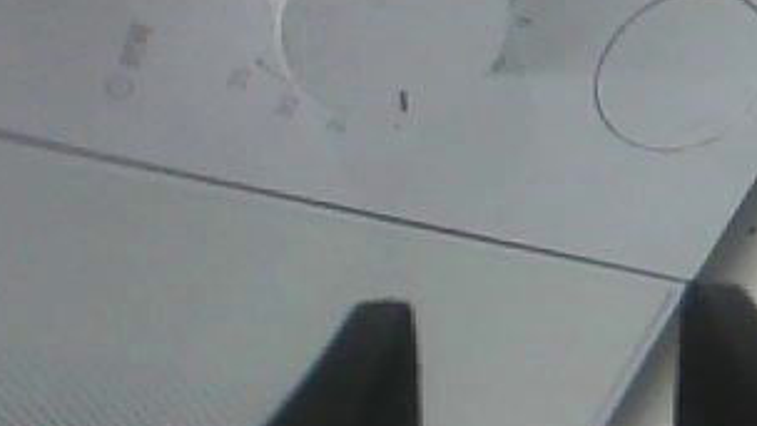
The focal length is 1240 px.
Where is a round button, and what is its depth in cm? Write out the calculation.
Position in the image: (688, 66)
Opposite edges: (619, 136), (751, 4)
Span in the image = √((751 - 619)² + (136 - 4)²) = 187 px
Physical span ≈ 3.4 cm
Depth = focal length × physical span / span in the image = 1240 × 3.4 / 187 = 22.5 cm
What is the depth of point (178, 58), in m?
0.199
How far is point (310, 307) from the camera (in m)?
0.233
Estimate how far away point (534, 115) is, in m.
0.224
